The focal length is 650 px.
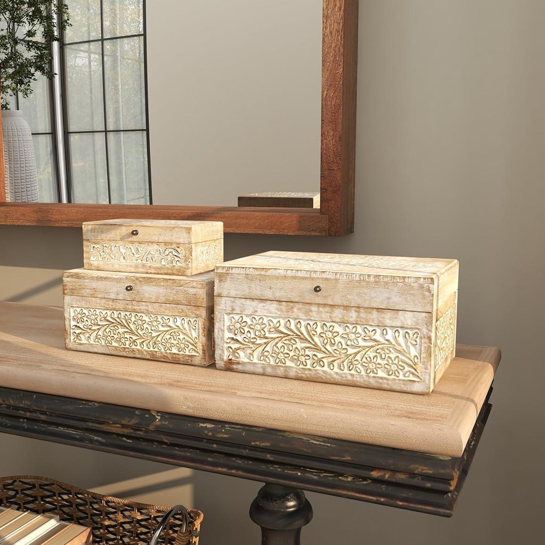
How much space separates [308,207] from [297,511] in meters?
0.46

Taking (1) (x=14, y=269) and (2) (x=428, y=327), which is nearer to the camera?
(2) (x=428, y=327)

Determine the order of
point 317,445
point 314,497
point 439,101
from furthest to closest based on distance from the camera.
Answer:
point 314,497 > point 439,101 > point 317,445

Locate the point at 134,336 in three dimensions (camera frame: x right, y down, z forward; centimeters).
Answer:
(-18, 9, 86)

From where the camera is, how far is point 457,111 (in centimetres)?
98

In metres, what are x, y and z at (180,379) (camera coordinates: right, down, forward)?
(-0.11, 0.13, 0.78)

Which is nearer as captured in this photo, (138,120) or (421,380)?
(421,380)

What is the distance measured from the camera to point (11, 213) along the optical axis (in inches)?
48.7

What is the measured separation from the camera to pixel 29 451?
4.66 ft

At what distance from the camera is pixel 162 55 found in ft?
3.63

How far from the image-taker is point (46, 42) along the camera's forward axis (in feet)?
3.98

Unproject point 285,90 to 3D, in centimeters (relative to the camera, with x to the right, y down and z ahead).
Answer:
(2, -29, 103)

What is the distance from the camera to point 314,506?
3.81 ft

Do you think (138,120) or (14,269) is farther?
(14,269)

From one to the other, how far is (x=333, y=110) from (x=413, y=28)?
0.17 m

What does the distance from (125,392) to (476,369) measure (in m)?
0.43

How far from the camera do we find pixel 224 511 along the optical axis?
4.07 feet

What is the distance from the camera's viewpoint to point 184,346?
830mm

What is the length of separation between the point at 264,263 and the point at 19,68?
0.76 m

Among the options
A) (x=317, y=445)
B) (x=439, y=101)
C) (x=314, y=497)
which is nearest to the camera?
(x=317, y=445)

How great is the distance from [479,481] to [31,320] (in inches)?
30.7

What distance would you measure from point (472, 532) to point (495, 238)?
0.47 m

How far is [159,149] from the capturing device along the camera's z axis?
43.6 inches
